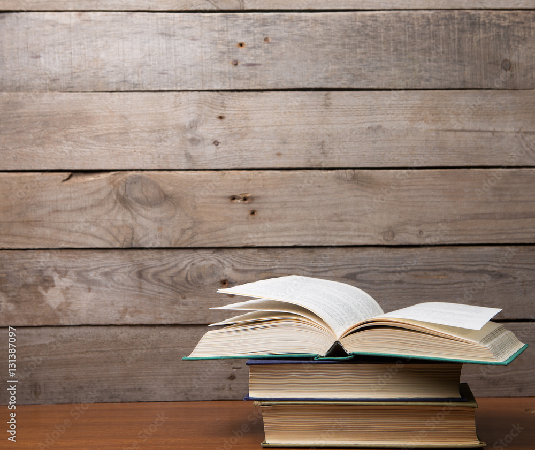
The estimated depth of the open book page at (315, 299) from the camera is 66.5cm.
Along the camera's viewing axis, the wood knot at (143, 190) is 86.1cm out.
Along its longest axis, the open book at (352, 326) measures 26.5cm.
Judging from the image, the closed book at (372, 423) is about 17.8cm long.
